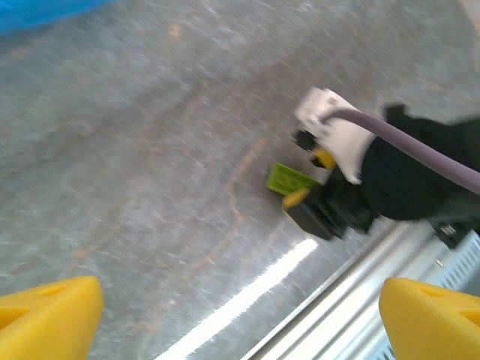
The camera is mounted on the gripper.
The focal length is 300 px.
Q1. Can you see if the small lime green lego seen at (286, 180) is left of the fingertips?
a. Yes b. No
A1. b. No

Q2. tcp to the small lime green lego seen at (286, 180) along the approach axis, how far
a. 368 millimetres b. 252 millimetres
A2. b. 252 millimetres

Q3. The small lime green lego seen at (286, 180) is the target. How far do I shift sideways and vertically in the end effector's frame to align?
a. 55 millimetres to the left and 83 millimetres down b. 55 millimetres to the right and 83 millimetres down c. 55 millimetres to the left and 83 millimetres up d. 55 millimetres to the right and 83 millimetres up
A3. b. 55 millimetres to the right and 83 millimetres down

